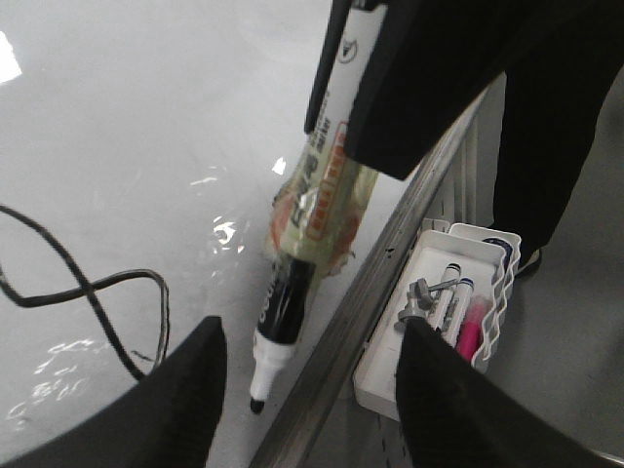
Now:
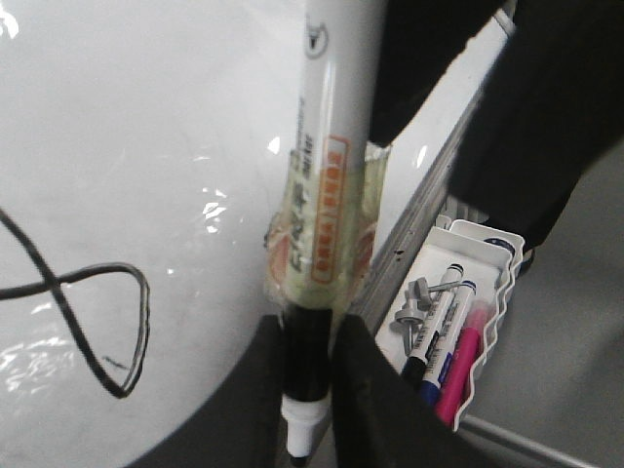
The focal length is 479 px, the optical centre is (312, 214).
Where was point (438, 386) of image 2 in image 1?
hidden
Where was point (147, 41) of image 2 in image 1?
[155, 77]
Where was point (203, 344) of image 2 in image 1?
hidden
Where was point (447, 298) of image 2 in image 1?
[446, 296]
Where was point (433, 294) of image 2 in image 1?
[433, 293]
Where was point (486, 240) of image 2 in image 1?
[483, 240]
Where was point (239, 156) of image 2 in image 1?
[240, 172]
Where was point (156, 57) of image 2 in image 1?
[163, 90]
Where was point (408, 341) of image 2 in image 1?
hidden
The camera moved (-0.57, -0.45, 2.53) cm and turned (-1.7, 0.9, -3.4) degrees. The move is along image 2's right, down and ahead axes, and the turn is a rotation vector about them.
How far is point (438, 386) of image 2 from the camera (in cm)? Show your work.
Match in image 1: hidden, so can't triangulate
Depth ≈ 36.6 cm
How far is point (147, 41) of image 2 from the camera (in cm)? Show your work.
Match in image 1: (155, 77)
Lens distortion: small
Without the rotation = (155, 77) rotated by (1.7, -0.9, 3.4) degrees = (154, 51)
Shift in y = 51 − 41 = 10 px
Pixels from centre = 51 − 214 = -163 px
Depth = (focal length × move down − pixels from centre × move ahead) / shift = (479 × (-0.45) − (-163) × 2.53) / 10 = (-215.55 − (-412.39)) / 10 = 196.84 / 10 = 19.7 cm
